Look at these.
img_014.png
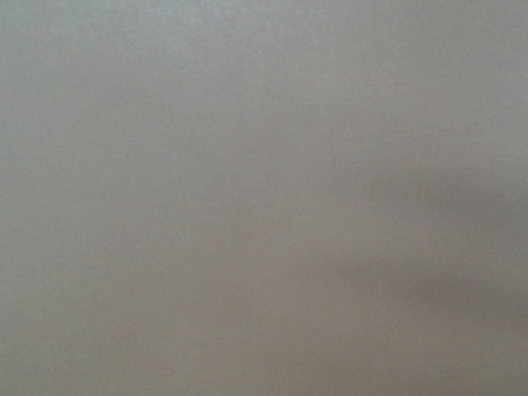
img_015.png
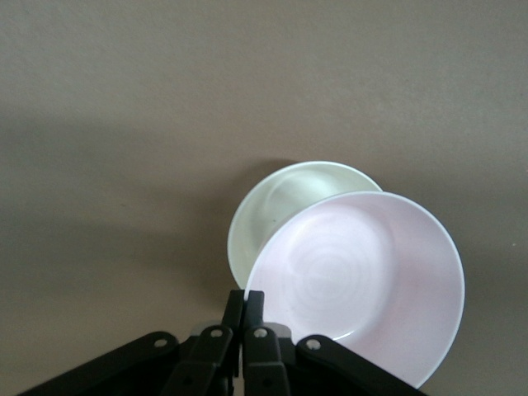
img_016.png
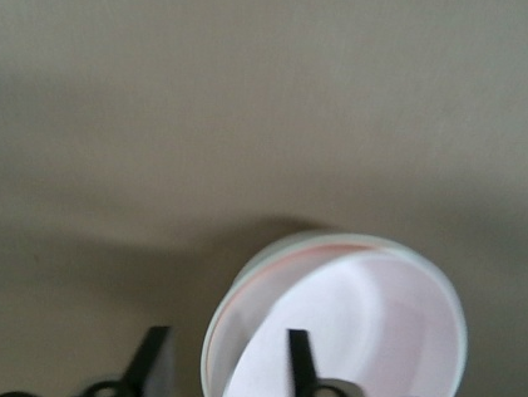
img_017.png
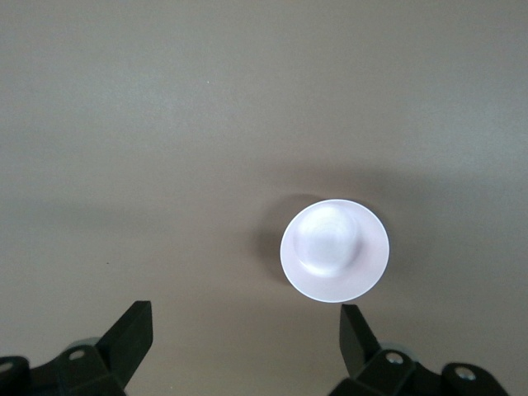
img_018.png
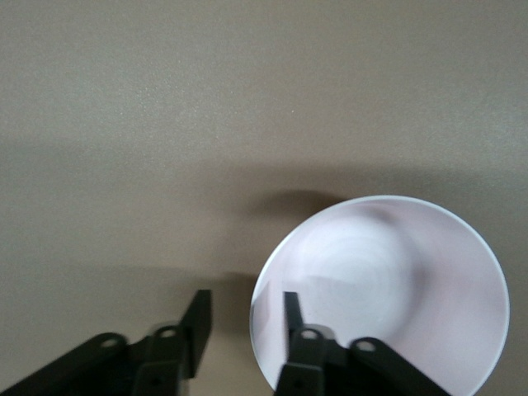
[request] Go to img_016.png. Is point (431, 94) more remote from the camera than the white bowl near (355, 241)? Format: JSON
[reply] {"estimate": true}
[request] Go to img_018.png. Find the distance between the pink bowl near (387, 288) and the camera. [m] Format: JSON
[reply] {"estimate_m": 0.190}
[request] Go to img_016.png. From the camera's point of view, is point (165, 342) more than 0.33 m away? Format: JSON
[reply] {"estimate": false}
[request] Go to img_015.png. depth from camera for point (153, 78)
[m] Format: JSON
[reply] {"estimate_m": 0.223}
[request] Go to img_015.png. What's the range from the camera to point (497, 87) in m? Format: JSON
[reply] {"estimate_m": 0.244}
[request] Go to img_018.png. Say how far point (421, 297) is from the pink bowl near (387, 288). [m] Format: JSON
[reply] {"estimate_m": 0.021}
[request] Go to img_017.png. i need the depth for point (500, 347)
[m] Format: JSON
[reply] {"estimate_m": 0.417}
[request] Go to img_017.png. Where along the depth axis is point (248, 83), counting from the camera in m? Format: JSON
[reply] {"estimate_m": 0.360}
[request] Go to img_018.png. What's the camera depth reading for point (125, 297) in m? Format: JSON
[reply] {"estimate_m": 0.191}
